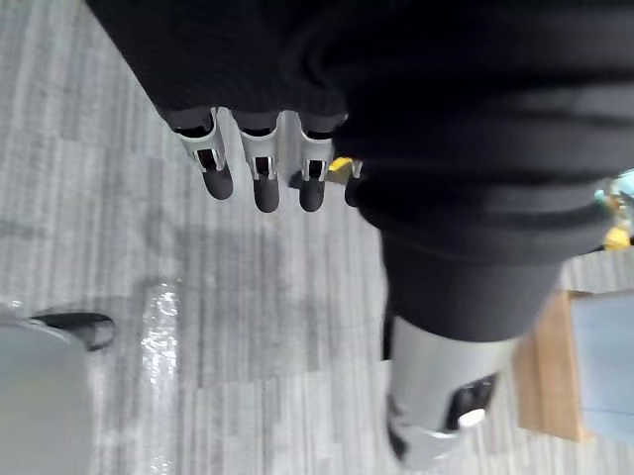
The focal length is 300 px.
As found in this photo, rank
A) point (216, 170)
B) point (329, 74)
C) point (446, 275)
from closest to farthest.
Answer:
point (329, 74), point (446, 275), point (216, 170)

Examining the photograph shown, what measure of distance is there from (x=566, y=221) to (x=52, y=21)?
0.846 meters

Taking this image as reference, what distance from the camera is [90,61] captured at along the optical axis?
22.56 inches

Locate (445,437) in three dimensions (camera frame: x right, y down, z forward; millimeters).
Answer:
(64, 100, 158)

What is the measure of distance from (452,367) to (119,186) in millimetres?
629

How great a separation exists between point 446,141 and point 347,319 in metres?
0.759

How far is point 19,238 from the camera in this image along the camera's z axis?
1.543 feet

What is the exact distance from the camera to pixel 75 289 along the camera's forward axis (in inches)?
19.85

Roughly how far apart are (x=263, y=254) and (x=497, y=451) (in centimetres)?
113.6

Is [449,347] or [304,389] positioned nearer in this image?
[449,347]

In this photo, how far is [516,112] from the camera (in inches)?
2.00

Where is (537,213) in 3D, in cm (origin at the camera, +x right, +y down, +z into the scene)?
(5.1, -0.8, 7.2)

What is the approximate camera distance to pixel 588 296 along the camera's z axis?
1024 millimetres

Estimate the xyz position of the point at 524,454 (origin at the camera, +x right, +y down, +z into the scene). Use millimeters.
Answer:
(802, 830, 1199)

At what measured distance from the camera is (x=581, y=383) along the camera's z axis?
1015 mm

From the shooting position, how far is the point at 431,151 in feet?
0.206

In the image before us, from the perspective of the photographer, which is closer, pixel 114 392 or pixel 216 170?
pixel 216 170

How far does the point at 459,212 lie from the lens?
0.246 ft

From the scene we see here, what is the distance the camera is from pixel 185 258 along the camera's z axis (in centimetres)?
59.6

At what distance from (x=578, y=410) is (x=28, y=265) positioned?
1518 millimetres

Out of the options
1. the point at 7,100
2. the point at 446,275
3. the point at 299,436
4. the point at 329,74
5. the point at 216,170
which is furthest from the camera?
the point at 299,436

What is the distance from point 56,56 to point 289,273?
0.603 metres

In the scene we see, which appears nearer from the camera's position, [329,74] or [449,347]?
[329,74]
